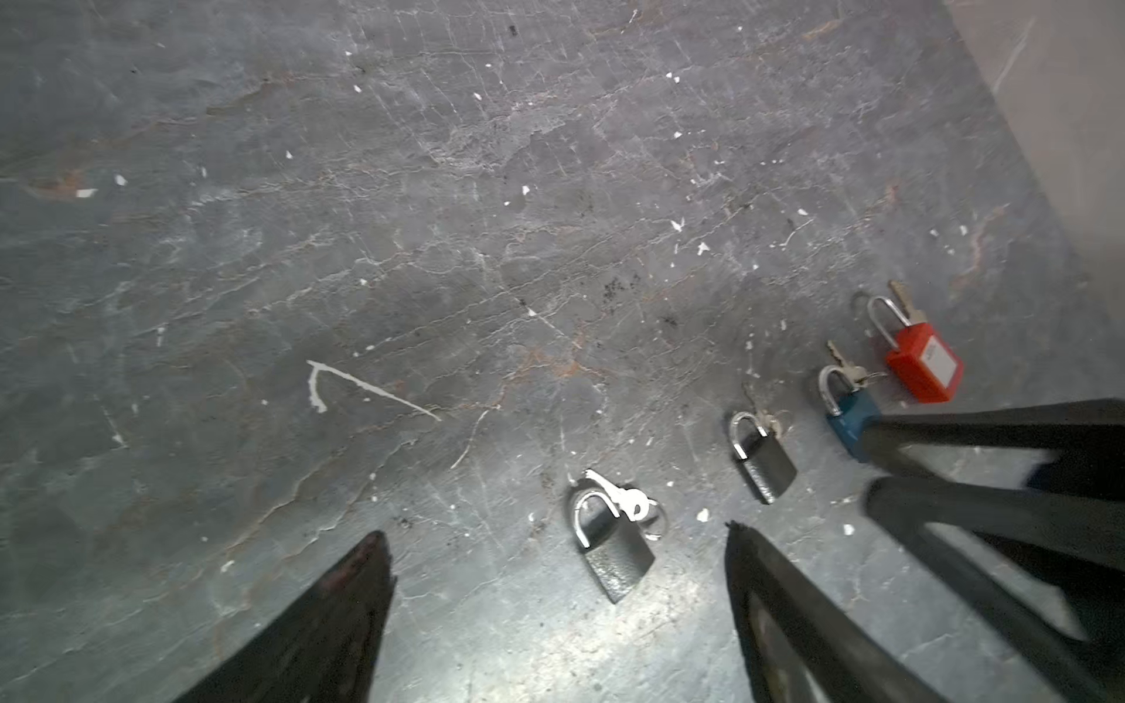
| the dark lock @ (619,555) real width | 3.3 cm. |
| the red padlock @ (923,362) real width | 4.2 cm. |
